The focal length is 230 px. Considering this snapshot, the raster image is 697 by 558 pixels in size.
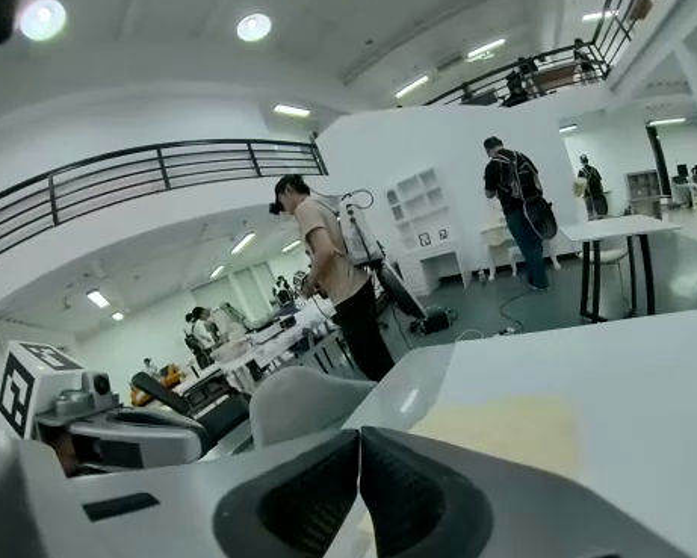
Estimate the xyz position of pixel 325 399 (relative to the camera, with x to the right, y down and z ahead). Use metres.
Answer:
(-0.087, 0.436, 0.757)

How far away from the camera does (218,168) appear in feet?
10.902

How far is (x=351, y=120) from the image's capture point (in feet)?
13.315

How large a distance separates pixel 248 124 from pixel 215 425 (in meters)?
4.977

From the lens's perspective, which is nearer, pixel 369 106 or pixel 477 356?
pixel 477 356

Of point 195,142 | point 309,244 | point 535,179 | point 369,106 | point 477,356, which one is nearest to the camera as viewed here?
point 477,356

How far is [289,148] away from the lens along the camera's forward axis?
458.2 centimetres

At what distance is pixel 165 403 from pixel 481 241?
385.2 cm

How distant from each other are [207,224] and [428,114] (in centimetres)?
383.9

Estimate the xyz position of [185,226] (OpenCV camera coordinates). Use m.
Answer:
(-2.254, -0.787, 2.844)

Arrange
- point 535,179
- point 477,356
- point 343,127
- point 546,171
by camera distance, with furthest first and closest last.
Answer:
1. point 343,127
2. point 546,171
3. point 535,179
4. point 477,356

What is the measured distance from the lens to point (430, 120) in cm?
325.4

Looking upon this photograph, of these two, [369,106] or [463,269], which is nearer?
[463,269]

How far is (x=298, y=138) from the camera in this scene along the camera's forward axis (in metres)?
6.291

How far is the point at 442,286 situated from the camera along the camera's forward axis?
3812mm

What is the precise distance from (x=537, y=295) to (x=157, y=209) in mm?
4629

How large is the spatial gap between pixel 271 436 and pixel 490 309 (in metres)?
2.482

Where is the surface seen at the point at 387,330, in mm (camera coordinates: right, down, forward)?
(508, 661, 2877)

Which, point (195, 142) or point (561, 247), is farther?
point (195, 142)

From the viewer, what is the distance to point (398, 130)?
11.832ft

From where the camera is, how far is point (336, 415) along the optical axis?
0.758m

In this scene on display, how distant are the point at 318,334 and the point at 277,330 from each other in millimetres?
676

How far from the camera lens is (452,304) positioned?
9.268 feet
